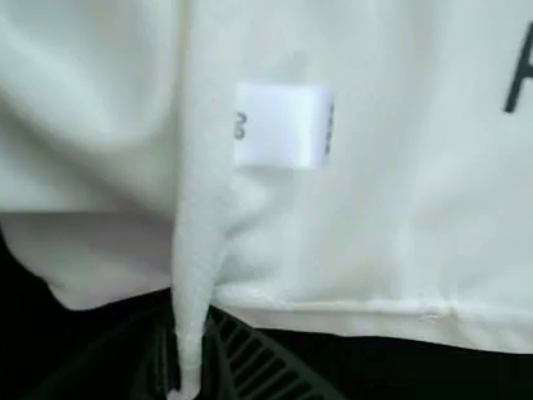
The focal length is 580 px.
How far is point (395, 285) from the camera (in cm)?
16.8
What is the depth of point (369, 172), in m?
0.160
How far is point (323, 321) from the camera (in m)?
0.170
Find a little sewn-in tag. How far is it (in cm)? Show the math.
Pixel: (282, 126)
Edges: (282, 169), (285, 82)
Size in the image = sqrt((285 - 282)^2 + (169 - 82)^2) = 87 px
Real size: about 2.3 cm
Distance from the camera = focal length * real size / size in the image = 580 * 2.3 / 87 = 15.3 cm
